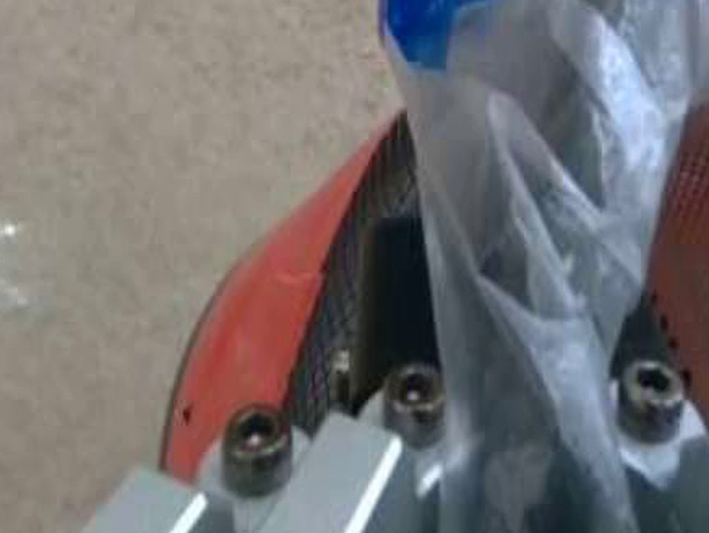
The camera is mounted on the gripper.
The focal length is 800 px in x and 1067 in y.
Input: What distance separates point x=88, y=260 from point x=260, y=72, in centimetres?
Output: Approximately 12.7 cm
Input: From where this photo was taken, how far away is point x=356, y=90, in centimetres?
Output: Approximately 48.6 cm
Input: What's the depth to point x=62, y=98, in centimetres?
Output: Approximately 44.5 cm
Input: Estimate the distance from the camera to point x=34, y=273. Give it in centimetres.
Output: Approximately 42.5 cm
Input: Point x=62, y=98 is how far from point x=34, y=273, in centimetres?
Output: Approximately 7.5 cm
